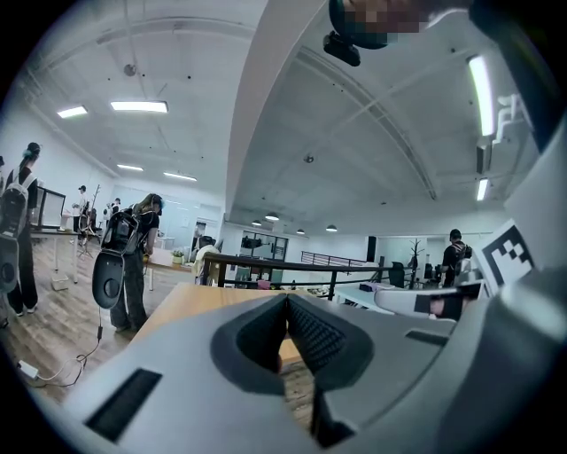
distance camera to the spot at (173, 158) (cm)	380
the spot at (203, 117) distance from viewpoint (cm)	230
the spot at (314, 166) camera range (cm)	350
